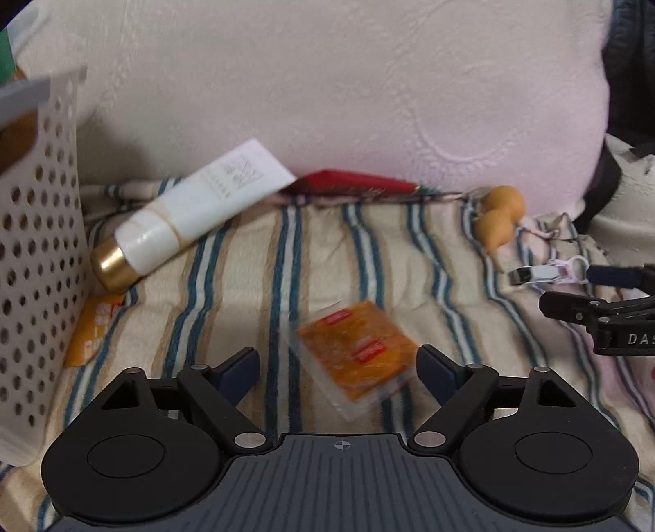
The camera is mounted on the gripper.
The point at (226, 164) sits 8.3 inches from the camera.
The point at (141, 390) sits 2.9 inches from the camera.
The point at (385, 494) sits 1.7 inches from the camera.
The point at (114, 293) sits 6.9 inches from the camera.
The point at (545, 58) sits 8.4 inches from the camera.
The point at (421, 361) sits 5.4 inches from the camera.
